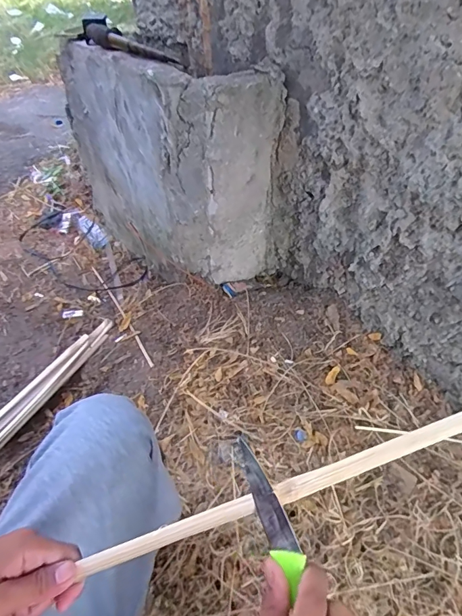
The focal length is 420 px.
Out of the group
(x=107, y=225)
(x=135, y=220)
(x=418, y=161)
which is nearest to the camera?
(x=418, y=161)

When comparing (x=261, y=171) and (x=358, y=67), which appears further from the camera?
(x=261, y=171)

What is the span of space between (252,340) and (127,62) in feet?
2.401

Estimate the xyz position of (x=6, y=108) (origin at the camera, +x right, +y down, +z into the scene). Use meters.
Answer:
(-1.220, -1.084, 2.258)

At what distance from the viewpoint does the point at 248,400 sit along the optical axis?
0.984m

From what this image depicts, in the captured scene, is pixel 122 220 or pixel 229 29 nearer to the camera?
pixel 229 29

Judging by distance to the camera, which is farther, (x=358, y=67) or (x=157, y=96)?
(x=157, y=96)

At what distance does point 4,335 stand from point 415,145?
1.153m

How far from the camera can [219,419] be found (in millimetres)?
961

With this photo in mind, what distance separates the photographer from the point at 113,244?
4.771 feet

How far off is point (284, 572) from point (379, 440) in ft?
2.253

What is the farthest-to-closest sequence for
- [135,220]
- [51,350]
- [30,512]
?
1. [135,220]
2. [51,350]
3. [30,512]

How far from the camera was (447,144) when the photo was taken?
29.06 inches

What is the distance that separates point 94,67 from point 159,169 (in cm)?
33.9

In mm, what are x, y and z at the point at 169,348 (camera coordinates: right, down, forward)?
(-163, 108, 1097)

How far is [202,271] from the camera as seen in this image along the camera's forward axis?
3.778 feet

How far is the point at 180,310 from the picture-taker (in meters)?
1.166

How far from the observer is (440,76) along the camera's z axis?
2.297 feet

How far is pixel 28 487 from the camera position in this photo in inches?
17.27

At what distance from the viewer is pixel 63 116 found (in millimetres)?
2045

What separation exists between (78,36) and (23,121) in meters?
1.139

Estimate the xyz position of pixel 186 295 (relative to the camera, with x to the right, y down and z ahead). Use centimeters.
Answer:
(-12.8, -3.6, 118.3)

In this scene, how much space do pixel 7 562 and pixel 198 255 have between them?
0.868 metres
